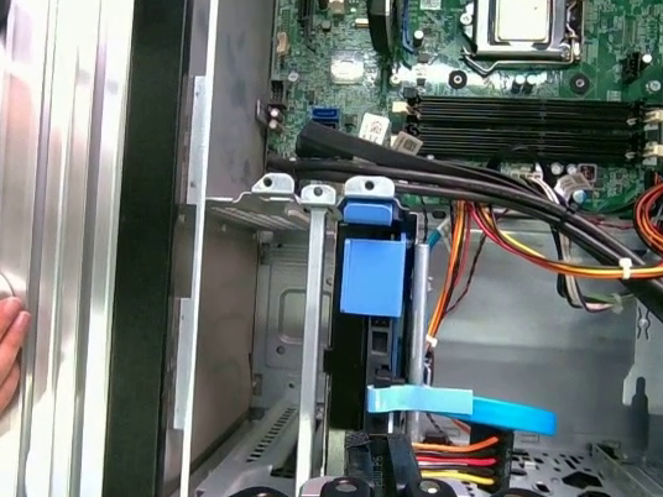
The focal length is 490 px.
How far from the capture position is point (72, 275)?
0.358 m

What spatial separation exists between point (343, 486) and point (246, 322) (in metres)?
0.209

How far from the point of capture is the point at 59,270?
0.359m

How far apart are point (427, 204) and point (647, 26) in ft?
0.574

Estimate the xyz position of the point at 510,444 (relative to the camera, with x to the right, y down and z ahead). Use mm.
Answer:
(63, 69, 169)

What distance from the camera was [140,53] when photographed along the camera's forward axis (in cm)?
16.7

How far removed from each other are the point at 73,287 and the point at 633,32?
0.412 meters

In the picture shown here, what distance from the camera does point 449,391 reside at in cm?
15.9

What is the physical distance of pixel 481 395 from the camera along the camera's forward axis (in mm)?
313

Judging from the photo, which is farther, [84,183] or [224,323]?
[84,183]

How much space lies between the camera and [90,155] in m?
0.360

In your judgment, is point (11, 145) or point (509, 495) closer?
point (509, 495)

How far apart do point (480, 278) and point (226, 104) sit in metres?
0.190

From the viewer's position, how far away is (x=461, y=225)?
25.0 cm

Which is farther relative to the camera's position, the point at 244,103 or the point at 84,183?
the point at 84,183

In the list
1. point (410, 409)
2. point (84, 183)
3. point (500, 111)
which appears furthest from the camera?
point (84, 183)

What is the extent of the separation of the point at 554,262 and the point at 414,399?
0.363ft

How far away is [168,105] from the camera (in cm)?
16.5

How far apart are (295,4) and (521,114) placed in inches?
6.46

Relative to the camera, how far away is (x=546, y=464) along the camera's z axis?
28.0 cm

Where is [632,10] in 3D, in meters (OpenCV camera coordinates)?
(0.188, -0.149, 0.298)

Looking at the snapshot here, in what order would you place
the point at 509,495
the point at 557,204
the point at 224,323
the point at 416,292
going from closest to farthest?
the point at 509,495 < the point at 416,292 < the point at 557,204 < the point at 224,323

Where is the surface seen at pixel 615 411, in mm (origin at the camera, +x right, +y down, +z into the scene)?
(182, 104, 302)
